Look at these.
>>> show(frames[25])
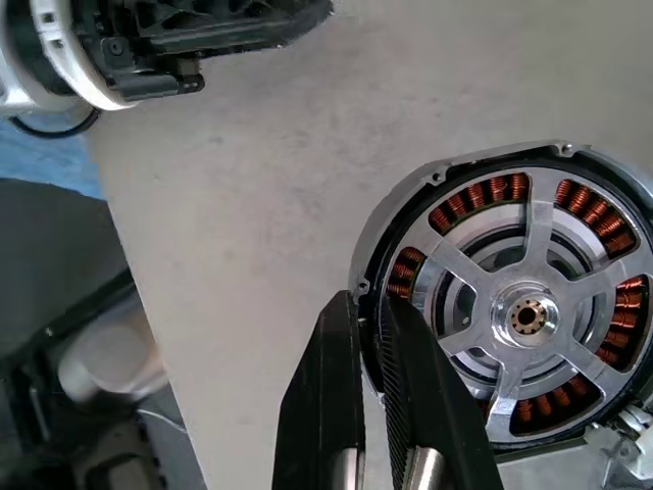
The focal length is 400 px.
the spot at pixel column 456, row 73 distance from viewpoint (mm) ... 202
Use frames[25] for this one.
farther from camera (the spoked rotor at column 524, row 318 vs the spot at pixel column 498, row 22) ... spot at pixel column 498, row 22
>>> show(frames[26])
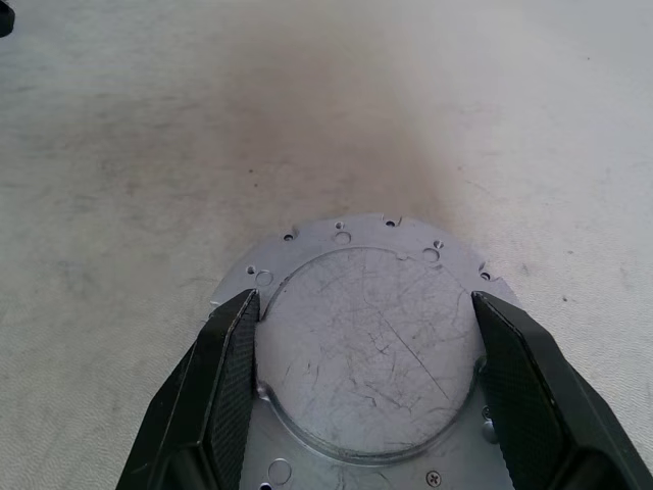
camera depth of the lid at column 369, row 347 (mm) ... 97
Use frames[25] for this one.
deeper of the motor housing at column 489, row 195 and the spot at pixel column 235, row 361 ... spot at pixel column 235, row 361
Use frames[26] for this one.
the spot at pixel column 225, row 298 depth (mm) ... 110
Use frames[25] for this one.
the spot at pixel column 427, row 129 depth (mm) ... 202
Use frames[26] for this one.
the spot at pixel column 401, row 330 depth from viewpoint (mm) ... 100
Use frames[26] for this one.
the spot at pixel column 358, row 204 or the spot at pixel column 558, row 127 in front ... spot at pixel column 358, row 204
